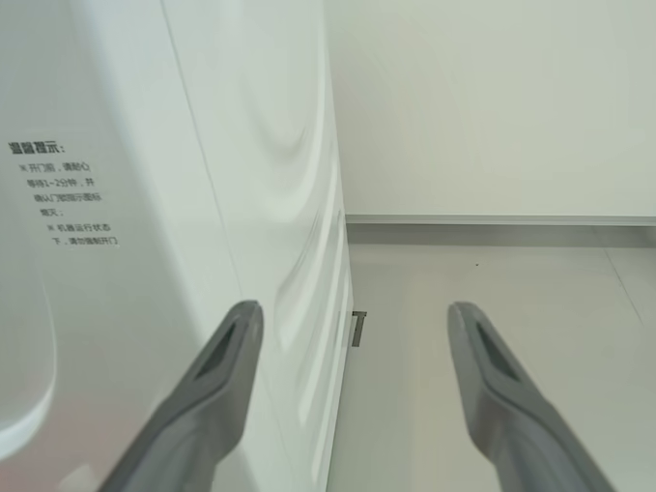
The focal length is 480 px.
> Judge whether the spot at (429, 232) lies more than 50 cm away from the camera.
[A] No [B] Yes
[B]
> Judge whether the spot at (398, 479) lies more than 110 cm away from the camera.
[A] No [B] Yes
[A]
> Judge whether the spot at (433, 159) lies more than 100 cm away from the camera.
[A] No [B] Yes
[A]
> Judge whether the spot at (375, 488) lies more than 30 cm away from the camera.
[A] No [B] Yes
[B]
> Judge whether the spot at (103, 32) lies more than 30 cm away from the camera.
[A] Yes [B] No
[B]
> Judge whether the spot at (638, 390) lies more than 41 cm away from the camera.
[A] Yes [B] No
[A]
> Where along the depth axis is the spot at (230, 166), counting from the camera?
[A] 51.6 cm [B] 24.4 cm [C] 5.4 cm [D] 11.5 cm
[B]
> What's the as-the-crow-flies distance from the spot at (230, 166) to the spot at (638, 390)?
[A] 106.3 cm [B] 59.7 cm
[B]
